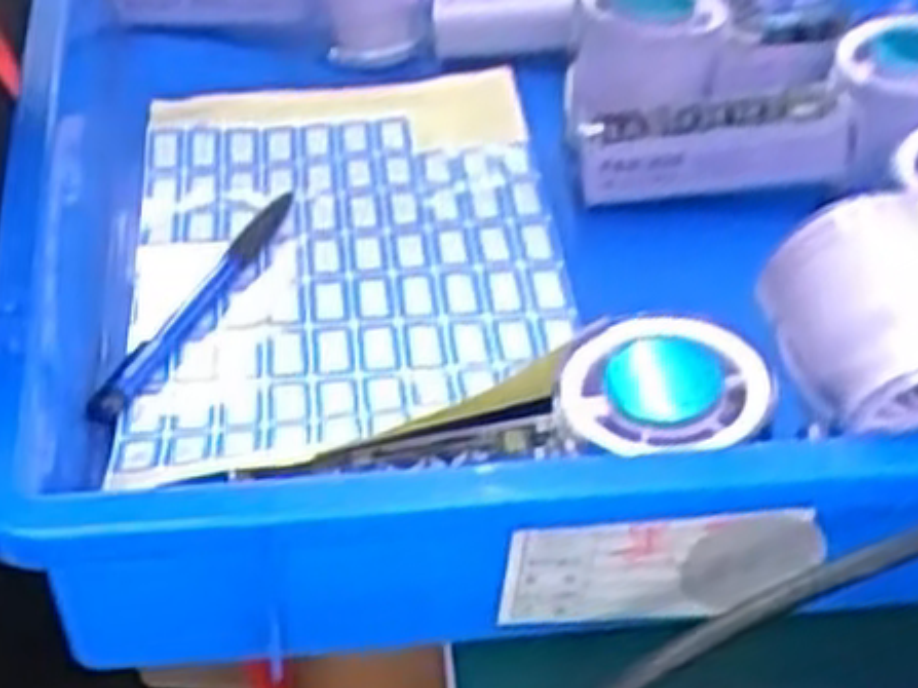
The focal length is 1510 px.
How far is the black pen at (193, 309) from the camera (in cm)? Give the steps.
Edges: (294, 198), (91, 421)
Actual size across the view ≈ 10.3 cm
Size in pixels = √((294 - 91)² + (421 - 198)²) = 302 px
Distance = focal length × actual size / size in pixels = 1510 × 10.3 / 302 = 51.5 cm
